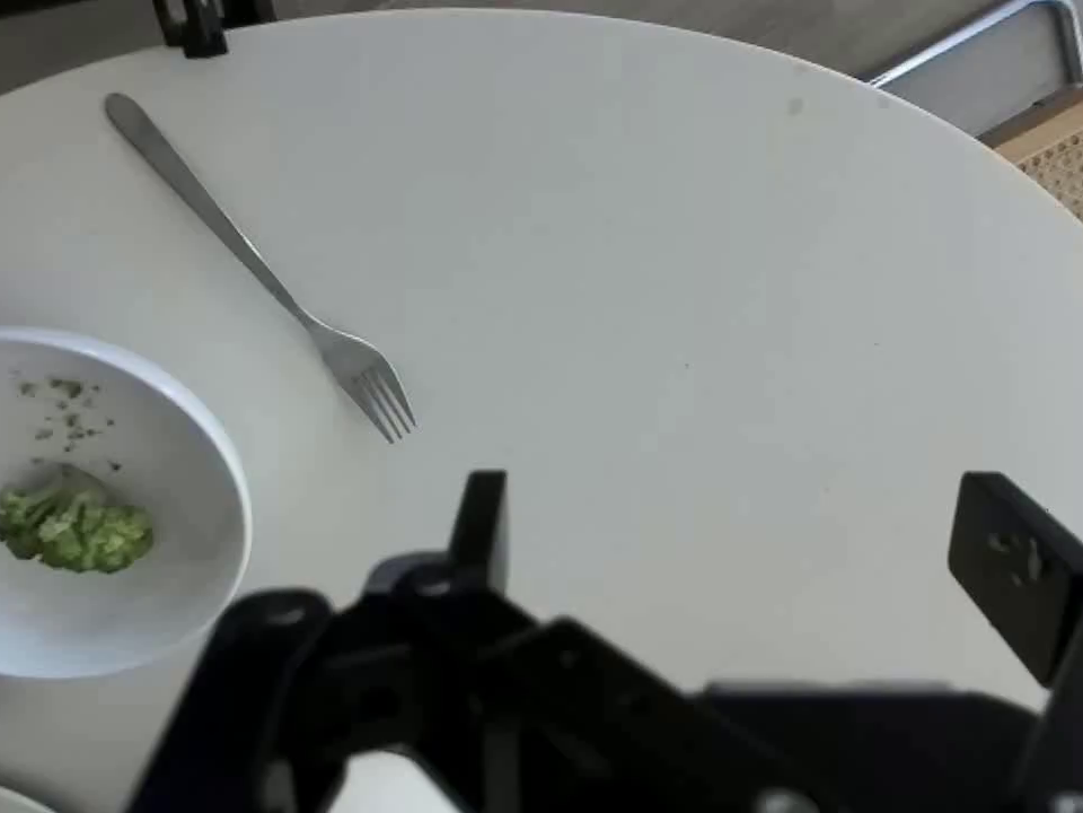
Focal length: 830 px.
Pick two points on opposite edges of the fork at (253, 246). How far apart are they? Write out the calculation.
Physical size ≈ 19.8 cm
Opposite edges: (121, 94), (412, 428)
Size in pixels = √((412 − 121)² + (428 − 94)²) = 443 px
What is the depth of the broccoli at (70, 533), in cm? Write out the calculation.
Physical size ≈ 4.8 cm
Opposite edges: (61, 568), (86, 473)
Size in pixels = √((86 − 61)² + (568 − 473)²) = 98 px
Distance from the camera = focal length × physical size / size in pixels = 830 × 4.8 / 98 = 40.7 cm
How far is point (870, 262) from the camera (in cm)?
44.4
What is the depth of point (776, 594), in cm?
54.2
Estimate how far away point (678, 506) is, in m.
0.492
